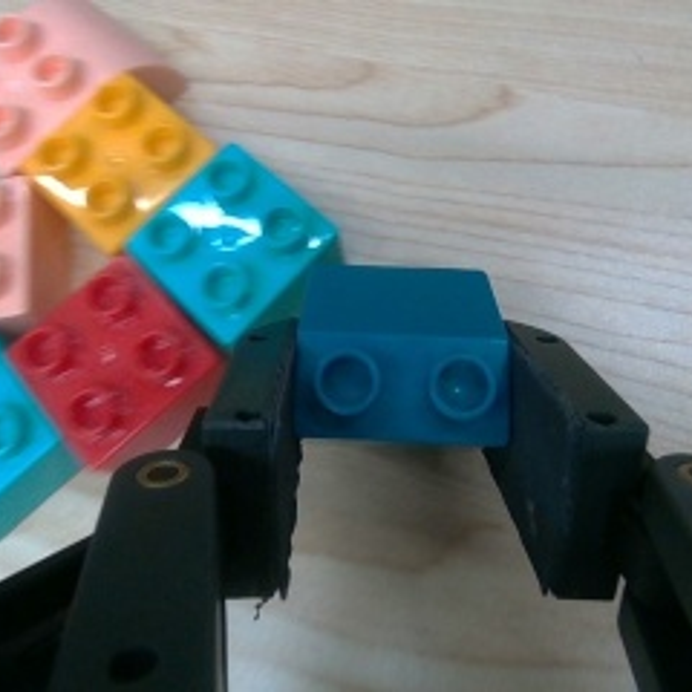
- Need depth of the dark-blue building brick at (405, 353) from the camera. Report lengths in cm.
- Approximately 9.2 cm
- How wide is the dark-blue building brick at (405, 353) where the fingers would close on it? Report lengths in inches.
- Approximately 1.2 in
